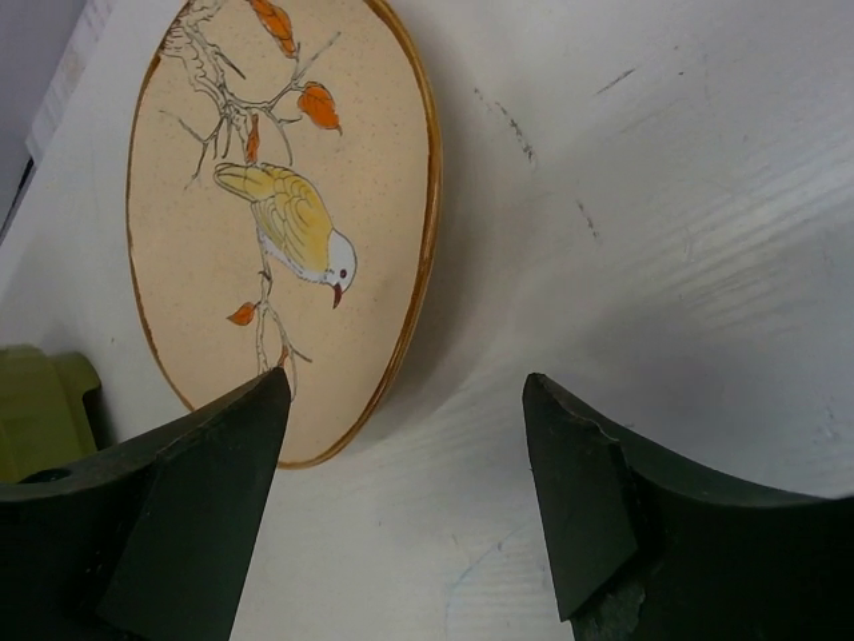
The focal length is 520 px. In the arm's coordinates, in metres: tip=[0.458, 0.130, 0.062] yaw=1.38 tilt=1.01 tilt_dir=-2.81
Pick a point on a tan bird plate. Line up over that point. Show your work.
Tan bird plate: pixel (286, 167)
Going straight down, the gripper lands at: (480, 371)
Offset right in the image ≈ -0.087 m
Offset up in the image ≈ 0.078 m
Image right, in the arm's axes = (cos(yaw), sin(yaw)) = (cos(1.38), sin(1.38)) = (0.190, 0.982)
Image up, in the arm's axes = (-sin(yaw), cos(yaw)) = (-0.982, 0.190)
Move = offset right × image right + offset up × image up = -0.087 × (0.190, 0.982) + 0.078 × (-0.982, 0.190) = (-0.093, -0.071) m
Target = tip + move = (0.458, 0.130) + (-0.093, -0.071) = (0.365, 0.059) m
Length of the move = √((-0.093)² + (-0.071)²) = 0.117 m
Lined up before the move (within 0.02 m)? 0.117 ≥ 0.02, so no
